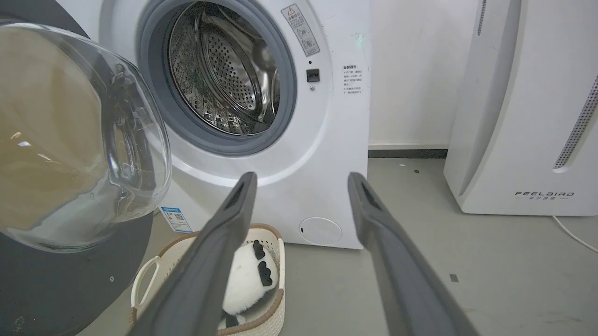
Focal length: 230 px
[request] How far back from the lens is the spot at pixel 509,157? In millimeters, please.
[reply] 555 millimeters.
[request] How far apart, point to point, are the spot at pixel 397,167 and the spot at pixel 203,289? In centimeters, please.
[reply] 100 centimeters.
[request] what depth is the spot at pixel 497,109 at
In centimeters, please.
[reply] 53 centimeters.
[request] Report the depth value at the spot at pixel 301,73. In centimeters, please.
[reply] 41 centimeters.
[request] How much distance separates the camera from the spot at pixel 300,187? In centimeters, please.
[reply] 54 centimeters.
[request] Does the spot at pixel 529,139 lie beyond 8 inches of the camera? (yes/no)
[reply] Yes.
